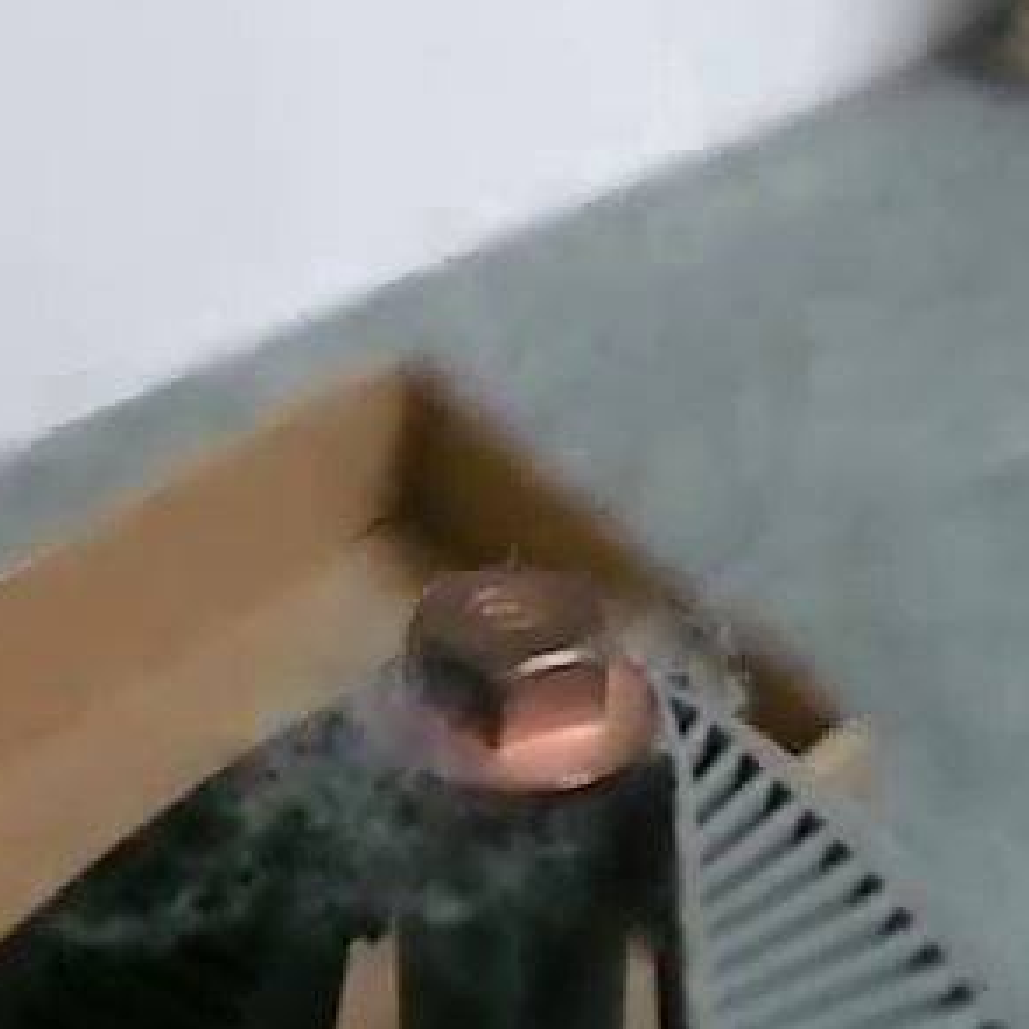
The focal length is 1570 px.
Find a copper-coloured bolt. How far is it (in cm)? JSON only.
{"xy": [544, 712], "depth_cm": 11.5}
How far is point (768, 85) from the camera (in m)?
0.544
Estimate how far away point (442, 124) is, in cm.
47.3
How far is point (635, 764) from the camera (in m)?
0.117
